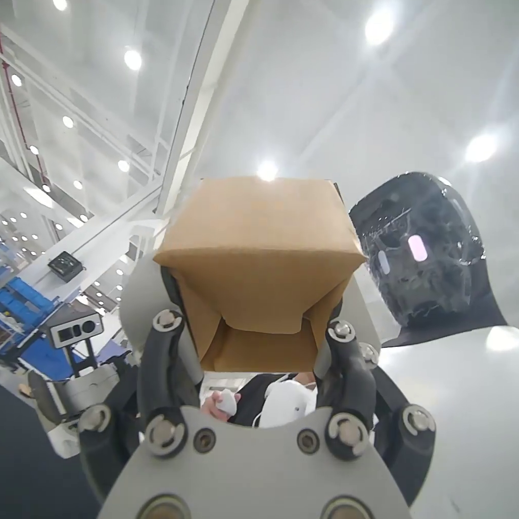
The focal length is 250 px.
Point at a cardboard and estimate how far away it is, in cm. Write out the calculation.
Position in the image: (261, 260)
Opposite edges: (172, 274), (352, 274)
Size in pixels = 352 − 172 = 180 px
Real size ≈ 7.3 cm
Depth = focal length × real size / size in pixels = 250 × 7.3 / 180 = 10.1 cm
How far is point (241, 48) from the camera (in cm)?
389.2
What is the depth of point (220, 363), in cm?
13.1
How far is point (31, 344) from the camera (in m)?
4.959
